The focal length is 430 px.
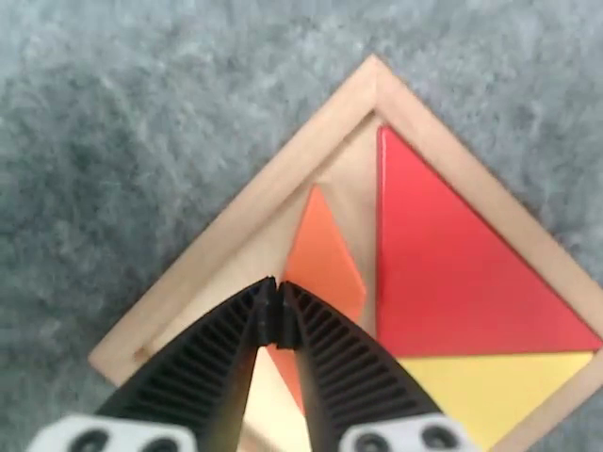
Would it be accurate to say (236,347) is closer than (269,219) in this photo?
Yes

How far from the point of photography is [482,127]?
12.2 cm

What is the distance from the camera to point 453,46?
0.385 ft

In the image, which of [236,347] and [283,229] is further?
[283,229]

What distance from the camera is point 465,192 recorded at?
0.396 ft

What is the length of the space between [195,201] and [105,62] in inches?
1.74

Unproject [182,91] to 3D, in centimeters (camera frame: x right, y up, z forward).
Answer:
(-3.1, 3.6, 11.8)

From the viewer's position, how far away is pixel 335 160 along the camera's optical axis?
12.2cm

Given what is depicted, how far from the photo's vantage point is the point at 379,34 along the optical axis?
11.6 cm

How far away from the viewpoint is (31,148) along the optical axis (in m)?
0.120

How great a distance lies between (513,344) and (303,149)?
0.282 ft

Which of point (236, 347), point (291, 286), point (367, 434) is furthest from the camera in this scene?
point (291, 286)

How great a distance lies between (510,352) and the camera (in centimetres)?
13.0

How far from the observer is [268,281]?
0.388ft

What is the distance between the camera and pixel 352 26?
0.380 feet

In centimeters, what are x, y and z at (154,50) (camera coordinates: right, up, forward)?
(-3.8, 4.6, 11.6)

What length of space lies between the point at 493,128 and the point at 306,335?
78 millimetres

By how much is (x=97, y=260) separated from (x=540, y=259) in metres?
0.129

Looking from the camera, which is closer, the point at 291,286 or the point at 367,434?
the point at 367,434

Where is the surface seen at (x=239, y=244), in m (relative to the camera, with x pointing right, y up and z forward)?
(-0.017, -0.007, 0.126)

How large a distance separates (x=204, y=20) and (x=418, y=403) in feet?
0.346

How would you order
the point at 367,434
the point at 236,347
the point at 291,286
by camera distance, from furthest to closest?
the point at 291,286
the point at 236,347
the point at 367,434

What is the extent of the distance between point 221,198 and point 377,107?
0.166 feet
